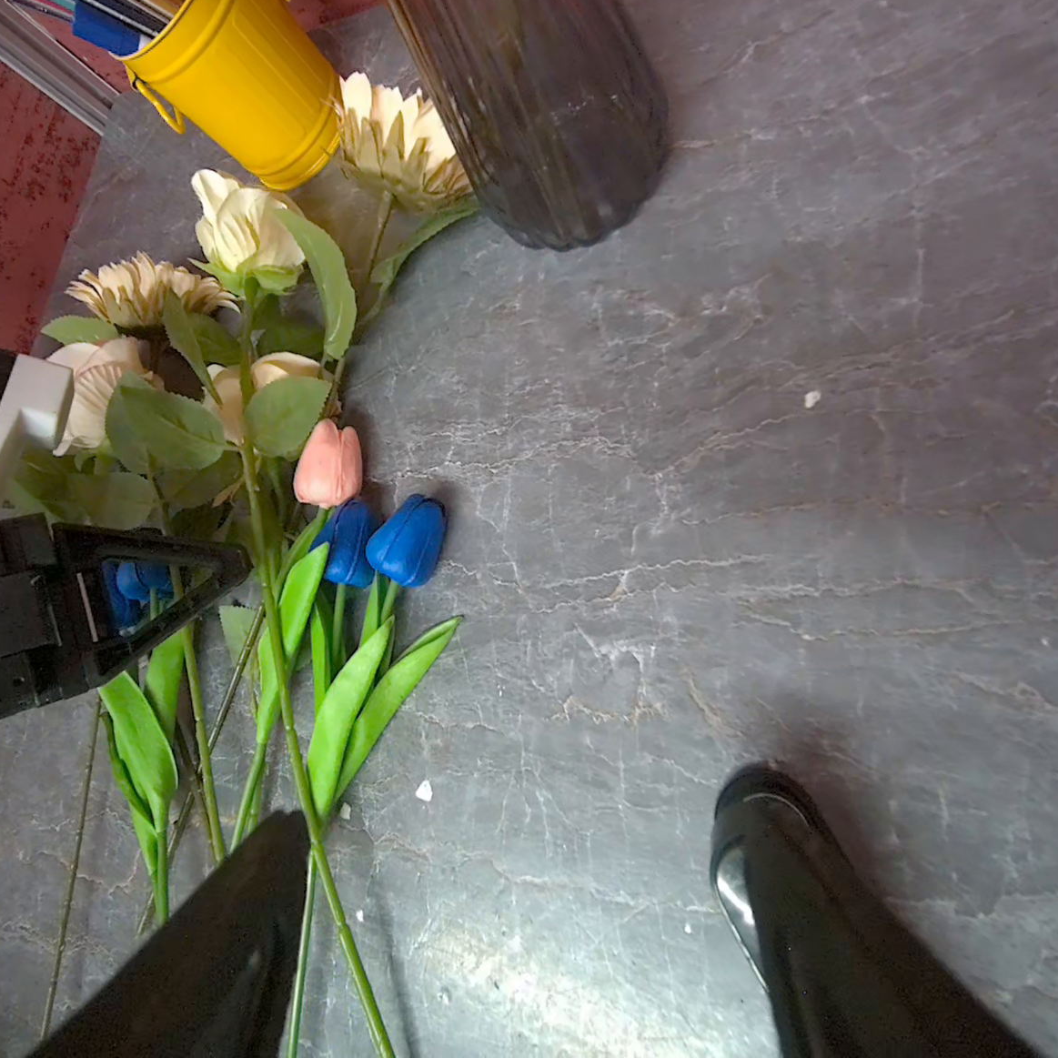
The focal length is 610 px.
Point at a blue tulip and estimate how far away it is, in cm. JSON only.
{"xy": [405, 548], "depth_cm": 29.7}
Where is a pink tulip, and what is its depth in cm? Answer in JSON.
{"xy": [326, 479], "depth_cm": 33.0}
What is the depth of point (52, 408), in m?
0.268
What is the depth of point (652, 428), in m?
0.285
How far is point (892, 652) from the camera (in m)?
0.225
